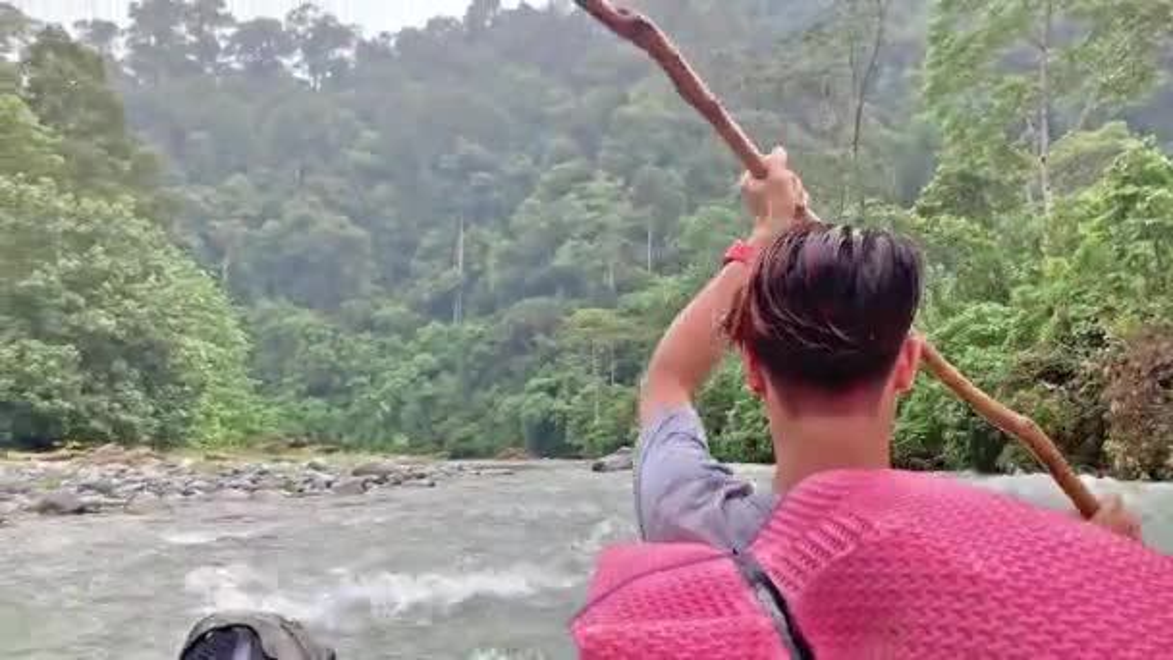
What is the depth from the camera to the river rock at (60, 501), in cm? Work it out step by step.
Edge pixels: (31, 507), (98, 504)
Real span across the view ≈ 37.4 cm
Apparent span = sqrt((98 - 31)^2 + (507 - 504)^2) = 67 px
Focal length ≈ 1330 px
Distance from the camera = focal length * real span / apparent span = 1330 * 37.4 / 67 = 742.4 cm
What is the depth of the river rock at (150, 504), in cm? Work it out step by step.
Edge pixels: (123, 508), (169, 501)
Real span across the view ≈ 26.0 cm
Apparent span = sqrt((169 - 123)^2 + (508 - 501)^2) = 47 px
Distance from the camera = focal length * real span / apparent span = 1330 * 26.0 / 47 = 735.7 cm
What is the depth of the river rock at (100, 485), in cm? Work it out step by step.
Edge pixels: (78, 485), (115, 490)
Real span across the view ≈ 24.3 cm
Apparent span = sqrt((115 - 78)^2 + (490 - 485)^2) = 37 px
Distance from the camera = focal length * real span / apparent span = 1330 * 24.3 / 37 = 873.5 cm
